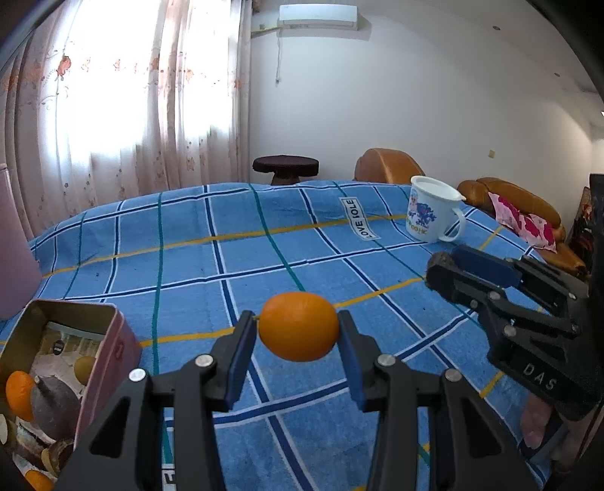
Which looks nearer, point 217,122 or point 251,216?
point 251,216

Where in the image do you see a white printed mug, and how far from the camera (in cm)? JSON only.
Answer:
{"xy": [433, 213], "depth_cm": 32.5}

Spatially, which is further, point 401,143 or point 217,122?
point 401,143

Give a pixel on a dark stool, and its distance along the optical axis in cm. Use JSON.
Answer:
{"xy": [285, 166], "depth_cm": 187.1}

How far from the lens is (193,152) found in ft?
4.701

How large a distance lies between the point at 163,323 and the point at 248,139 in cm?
240.2

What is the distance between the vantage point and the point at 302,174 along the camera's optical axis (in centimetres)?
195.3

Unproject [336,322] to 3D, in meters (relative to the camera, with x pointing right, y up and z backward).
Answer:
(0.020, -0.031, -0.109)

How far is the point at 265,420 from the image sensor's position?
0.126 m

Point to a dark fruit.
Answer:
(52,409)

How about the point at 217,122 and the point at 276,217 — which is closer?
the point at 276,217

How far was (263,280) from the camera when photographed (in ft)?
0.827

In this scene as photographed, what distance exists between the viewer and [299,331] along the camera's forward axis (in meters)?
0.099

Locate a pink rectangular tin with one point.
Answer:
(98, 351)

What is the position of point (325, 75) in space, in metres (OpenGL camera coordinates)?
(0.314, 1.879, -1.812)

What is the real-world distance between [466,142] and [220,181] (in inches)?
106.79

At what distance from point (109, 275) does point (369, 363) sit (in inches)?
12.72

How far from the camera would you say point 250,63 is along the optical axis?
5.800 feet

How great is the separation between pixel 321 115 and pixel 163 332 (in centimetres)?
246.9

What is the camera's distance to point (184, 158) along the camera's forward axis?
135.4 centimetres

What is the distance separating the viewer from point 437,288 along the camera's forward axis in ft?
0.423
